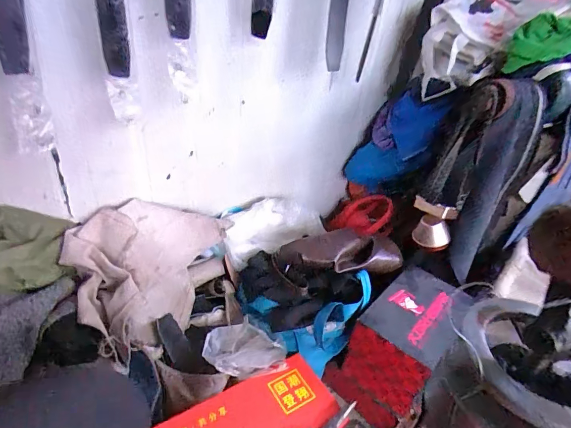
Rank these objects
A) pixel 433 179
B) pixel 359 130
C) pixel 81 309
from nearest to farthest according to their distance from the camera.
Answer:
pixel 81 309 → pixel 433 179 → pixel 359 130

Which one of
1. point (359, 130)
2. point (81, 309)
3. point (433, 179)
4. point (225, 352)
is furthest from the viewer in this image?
point (359, 130)

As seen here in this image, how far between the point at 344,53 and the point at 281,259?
36.5 cm

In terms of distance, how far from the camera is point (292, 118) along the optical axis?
0.816 metres

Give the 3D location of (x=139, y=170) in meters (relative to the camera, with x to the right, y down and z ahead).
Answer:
(-0.248, -0.072, 0.624)

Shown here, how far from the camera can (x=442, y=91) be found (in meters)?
0.728

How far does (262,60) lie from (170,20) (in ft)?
0.533

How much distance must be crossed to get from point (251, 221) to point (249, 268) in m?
0.099

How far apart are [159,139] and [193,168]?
0.322 feet

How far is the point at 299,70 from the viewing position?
70.4 cm

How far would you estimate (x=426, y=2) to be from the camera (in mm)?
734

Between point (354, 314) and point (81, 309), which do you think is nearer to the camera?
point (81, 309)

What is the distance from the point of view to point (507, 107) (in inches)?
23.07

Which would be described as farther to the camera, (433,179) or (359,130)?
(359,130)

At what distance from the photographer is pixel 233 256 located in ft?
2.345

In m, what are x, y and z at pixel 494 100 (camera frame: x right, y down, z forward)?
(0.316, -0.171, 0.587)

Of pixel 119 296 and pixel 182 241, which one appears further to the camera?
pixel 182 241

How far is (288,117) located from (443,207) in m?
0.363

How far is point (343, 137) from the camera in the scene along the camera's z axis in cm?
88.9

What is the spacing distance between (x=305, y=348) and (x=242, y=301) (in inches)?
5.53

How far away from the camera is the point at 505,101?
0.579 metres

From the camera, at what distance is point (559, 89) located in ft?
2.032

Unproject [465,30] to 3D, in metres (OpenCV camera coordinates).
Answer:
(0.336, -0.342, 0.731)
